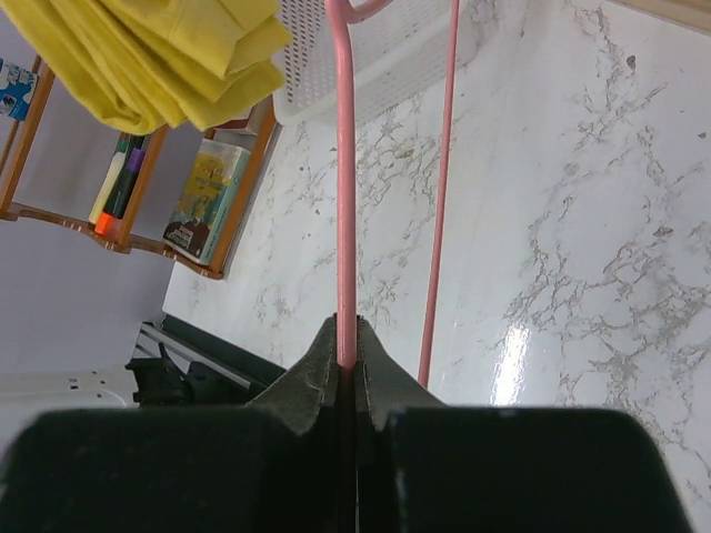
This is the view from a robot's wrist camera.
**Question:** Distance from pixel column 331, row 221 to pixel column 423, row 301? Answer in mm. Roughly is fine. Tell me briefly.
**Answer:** Estimated: 183 mm.

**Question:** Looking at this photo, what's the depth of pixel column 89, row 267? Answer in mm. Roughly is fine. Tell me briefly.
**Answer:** Approximately 762 mm.

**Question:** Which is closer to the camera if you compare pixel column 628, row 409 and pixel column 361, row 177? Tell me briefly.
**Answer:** Pixel column 628, row 409, by the look of it.

